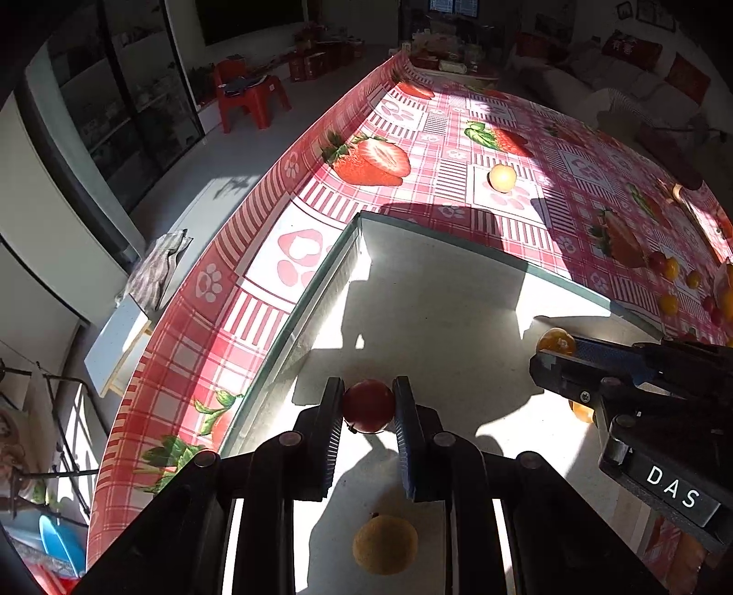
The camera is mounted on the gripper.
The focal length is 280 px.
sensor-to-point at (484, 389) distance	0.13 m.
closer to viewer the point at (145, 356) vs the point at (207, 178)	The point at (145, 356).
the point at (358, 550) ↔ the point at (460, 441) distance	0.06 m.
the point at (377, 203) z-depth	0.20 m.
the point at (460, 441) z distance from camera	0.08 m.
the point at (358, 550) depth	0.08 m.
